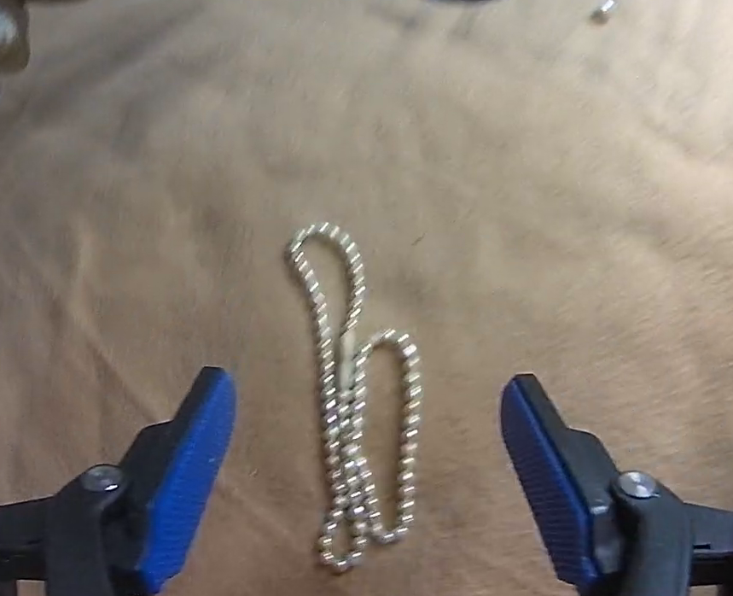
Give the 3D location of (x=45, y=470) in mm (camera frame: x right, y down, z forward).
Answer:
(-133, 76, 184)

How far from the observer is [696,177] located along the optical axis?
16.4 cm

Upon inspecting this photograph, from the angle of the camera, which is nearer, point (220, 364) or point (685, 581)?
point (685, 581)

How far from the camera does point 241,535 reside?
0.526 ft

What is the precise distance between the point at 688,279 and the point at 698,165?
4.8 cm

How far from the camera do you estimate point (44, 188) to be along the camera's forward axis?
9.15 inches

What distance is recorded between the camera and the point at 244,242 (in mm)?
195

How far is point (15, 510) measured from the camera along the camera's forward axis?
2.75 inches

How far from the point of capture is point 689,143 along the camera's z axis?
16.9 centimetres

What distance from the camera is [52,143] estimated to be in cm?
24.3

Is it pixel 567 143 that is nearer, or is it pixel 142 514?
pixel 142 514

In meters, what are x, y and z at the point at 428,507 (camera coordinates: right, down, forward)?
(0.019, 0.064, 0.152)

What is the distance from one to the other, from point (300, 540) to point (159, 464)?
0.294 feet

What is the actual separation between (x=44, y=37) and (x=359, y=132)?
266 mm

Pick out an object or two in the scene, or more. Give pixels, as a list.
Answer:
- bead necklace (361, 398)

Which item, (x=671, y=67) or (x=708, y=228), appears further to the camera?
(x=671, y=67)

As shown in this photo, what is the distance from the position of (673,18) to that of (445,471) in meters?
0.220

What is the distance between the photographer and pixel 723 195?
0.160 metres
